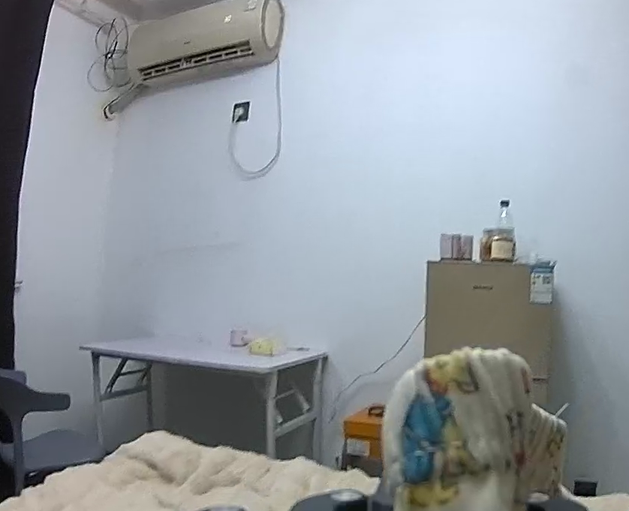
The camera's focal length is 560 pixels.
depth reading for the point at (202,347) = 8 feet
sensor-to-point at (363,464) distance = 6 feet
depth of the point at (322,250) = 8 feet
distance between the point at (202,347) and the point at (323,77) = 4 feet
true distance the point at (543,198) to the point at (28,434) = 8 feet
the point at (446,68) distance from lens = 7 feet
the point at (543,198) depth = 6 feet
